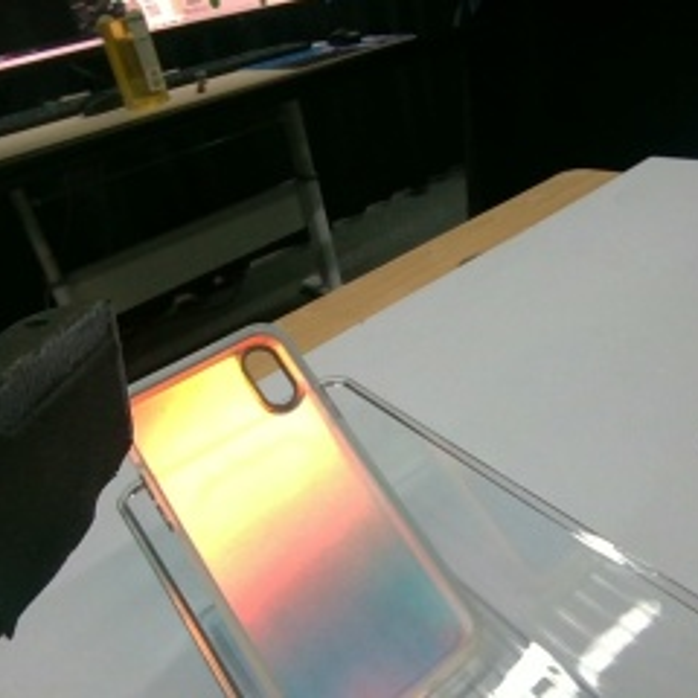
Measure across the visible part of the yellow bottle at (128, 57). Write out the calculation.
Actual size ≈ 8.2 cm
Edge pixels: (112, 63), (156, 47)
Size in the image = sqrt((156 - 112)^2 + (63 - 47)^2) = 47 px
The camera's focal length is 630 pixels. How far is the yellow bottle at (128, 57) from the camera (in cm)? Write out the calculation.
Depth = focal length * actual size / size in the image = 630 * 8.2 / 47 = 109.9 cm
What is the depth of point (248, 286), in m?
2.101
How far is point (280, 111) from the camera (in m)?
1.674
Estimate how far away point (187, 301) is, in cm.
206.3
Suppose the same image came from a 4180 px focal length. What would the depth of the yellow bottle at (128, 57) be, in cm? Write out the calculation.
Depth = focal length * actual size / size in the image = 4180 * 8.2 / 47 = 729.3 cm
